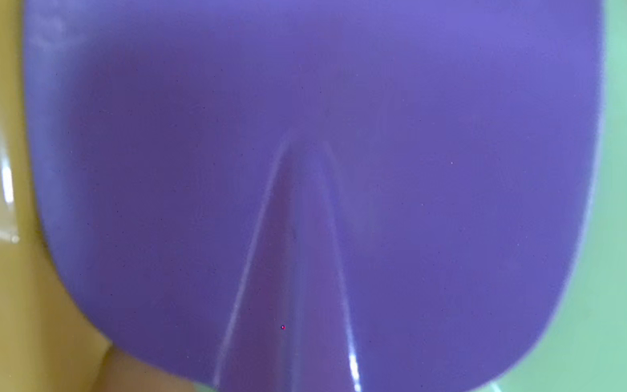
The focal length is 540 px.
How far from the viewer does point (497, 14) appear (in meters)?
0.065

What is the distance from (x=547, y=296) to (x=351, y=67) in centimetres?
3.9

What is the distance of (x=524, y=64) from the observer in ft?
0.218

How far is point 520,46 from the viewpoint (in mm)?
66

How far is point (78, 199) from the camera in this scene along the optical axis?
0.212ft

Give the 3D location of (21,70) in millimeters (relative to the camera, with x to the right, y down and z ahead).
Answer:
(-34, -13, 60)

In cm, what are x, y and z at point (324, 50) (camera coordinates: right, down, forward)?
(0.1, -1.6, 6.4)

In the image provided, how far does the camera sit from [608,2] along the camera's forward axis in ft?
0.217

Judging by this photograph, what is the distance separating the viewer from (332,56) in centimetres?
6.4

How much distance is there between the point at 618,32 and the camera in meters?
0.067

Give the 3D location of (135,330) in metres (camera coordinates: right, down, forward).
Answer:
(-0.024, 0.017, 0.070)

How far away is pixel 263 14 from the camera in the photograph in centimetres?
6.2

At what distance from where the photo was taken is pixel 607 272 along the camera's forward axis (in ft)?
0.240
